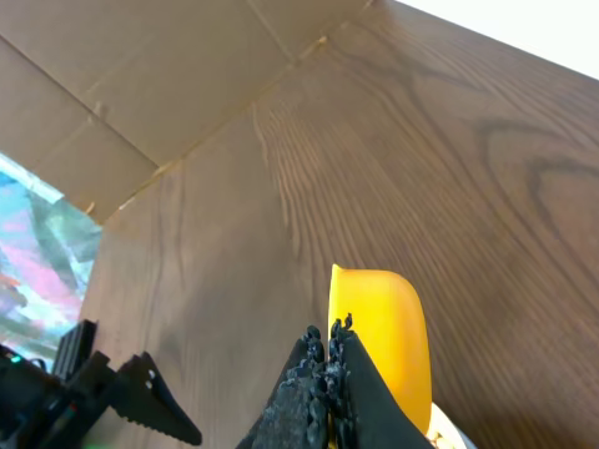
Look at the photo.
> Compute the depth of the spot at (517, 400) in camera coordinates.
About 0.261 metres from the camera.
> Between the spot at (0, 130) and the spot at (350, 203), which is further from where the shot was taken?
That's the spot at (0, 130).
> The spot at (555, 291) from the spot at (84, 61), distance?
Close to 0.858 metres.
